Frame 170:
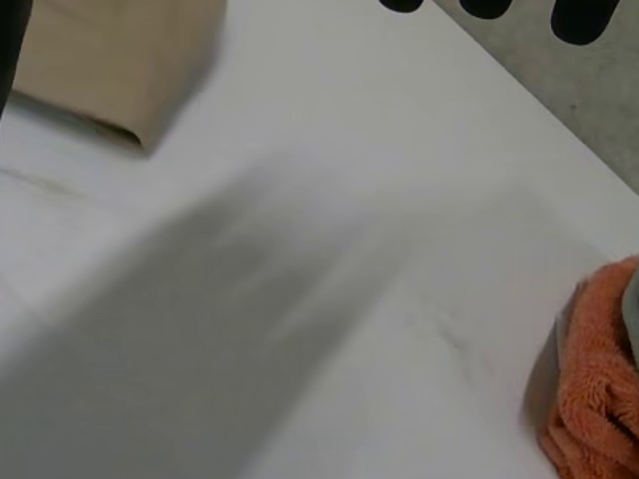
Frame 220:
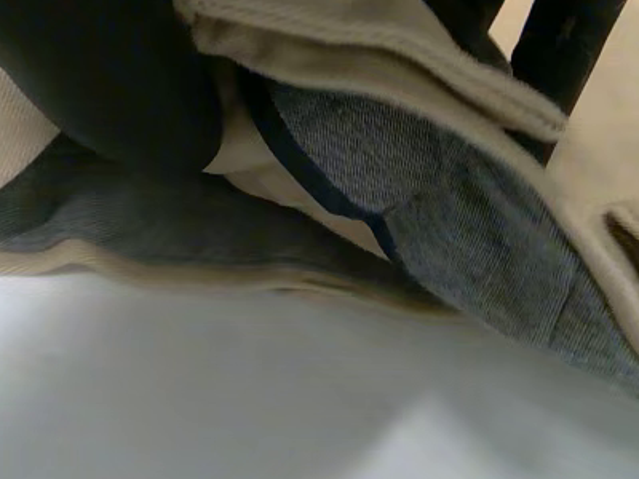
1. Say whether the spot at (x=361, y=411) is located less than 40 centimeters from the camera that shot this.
Yes
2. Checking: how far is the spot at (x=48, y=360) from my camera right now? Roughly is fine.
22 centimeters
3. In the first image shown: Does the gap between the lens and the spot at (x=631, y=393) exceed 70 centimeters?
No
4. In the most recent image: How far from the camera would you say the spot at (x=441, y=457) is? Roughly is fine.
23 centimeters
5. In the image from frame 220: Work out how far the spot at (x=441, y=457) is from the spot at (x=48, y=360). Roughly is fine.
14 centimeters
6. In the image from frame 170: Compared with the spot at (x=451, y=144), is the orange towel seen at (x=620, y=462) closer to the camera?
Yes
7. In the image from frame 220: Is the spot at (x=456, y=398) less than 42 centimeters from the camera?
Yes
